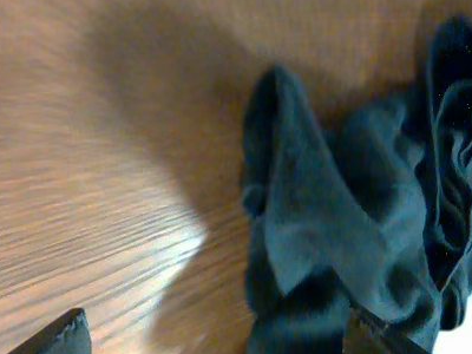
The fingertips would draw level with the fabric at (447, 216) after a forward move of 10.3 cm.
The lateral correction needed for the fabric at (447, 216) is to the right.
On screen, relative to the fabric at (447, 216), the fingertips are lower.
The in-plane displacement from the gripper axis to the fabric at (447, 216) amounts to 12.0 cm right and 2.7 cm down.
